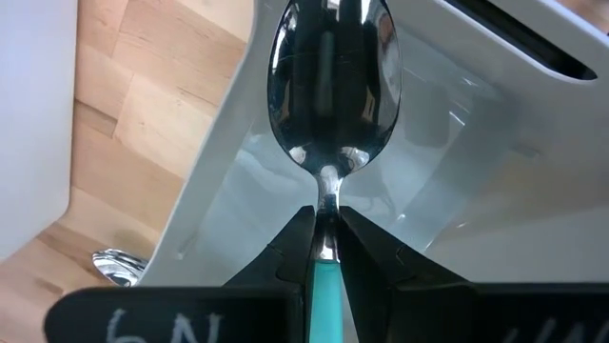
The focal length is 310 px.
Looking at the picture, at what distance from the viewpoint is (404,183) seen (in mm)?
172

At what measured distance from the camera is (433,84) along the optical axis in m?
0.153

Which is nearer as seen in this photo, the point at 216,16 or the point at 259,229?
the point at 216,16

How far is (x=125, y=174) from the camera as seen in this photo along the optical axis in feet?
0.626

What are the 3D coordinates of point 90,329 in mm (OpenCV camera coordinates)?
(-24, 18, 35)

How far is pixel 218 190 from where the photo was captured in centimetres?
18.5

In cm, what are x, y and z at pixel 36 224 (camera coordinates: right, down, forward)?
(-15.6, 3.3, 17.9)

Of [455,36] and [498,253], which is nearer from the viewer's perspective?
[455,36]

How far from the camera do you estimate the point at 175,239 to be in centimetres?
19.8

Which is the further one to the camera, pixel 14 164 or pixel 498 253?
pixel 498 253

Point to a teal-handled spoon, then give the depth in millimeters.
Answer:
(330, 66), 88 millimeters

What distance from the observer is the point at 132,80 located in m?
0.171

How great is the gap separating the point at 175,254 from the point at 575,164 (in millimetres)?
234

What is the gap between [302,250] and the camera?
0.234ft

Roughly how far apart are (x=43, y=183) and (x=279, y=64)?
0.538 ft

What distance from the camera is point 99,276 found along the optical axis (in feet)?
0.723

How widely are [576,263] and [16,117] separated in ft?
0.979

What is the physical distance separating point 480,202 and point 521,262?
0.153 ft
